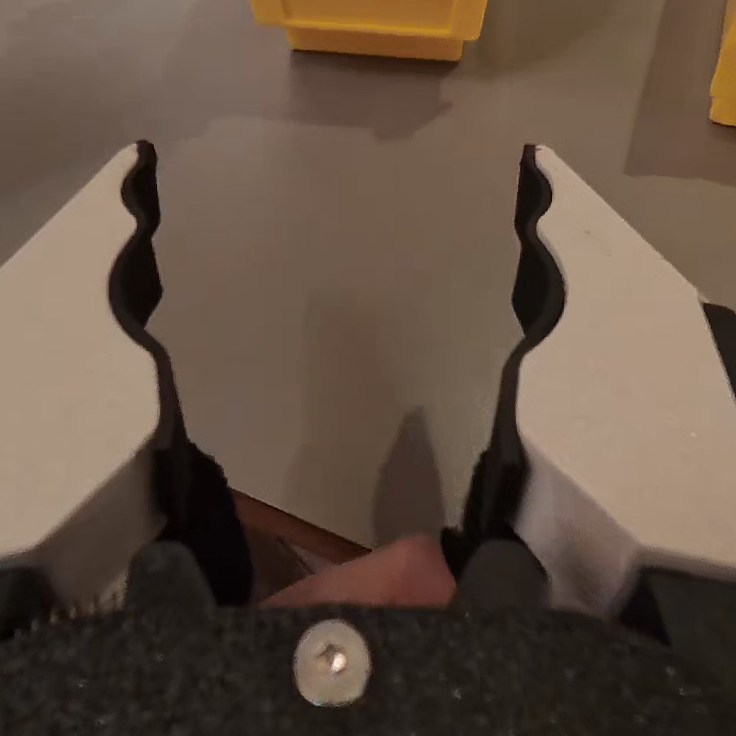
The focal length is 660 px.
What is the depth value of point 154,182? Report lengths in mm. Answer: The depth is 118 mm.
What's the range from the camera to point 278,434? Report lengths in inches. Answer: 7.9 in, roughly.
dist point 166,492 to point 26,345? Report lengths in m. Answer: My estimate is 0.027 m.
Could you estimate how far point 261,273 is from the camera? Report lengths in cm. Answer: That's 22.7 cm.
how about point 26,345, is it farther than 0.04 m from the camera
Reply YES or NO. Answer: YES
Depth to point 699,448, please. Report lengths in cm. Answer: Depth: 7.5 cm.
